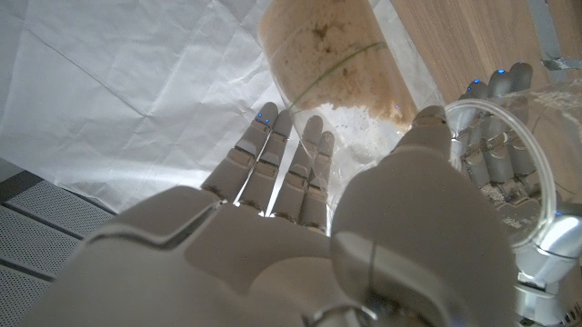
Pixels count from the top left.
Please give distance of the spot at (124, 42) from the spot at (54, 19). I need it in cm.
They're about 12.7 cm apart.
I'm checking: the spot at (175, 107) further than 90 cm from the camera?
No
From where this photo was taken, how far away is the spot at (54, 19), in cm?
It's about 41.1 cm away.
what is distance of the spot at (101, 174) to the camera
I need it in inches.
Its depth is about 21.9 in.
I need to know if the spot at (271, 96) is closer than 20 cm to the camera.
No
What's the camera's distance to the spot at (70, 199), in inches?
Roughly 43.1 in from the viewpoint.
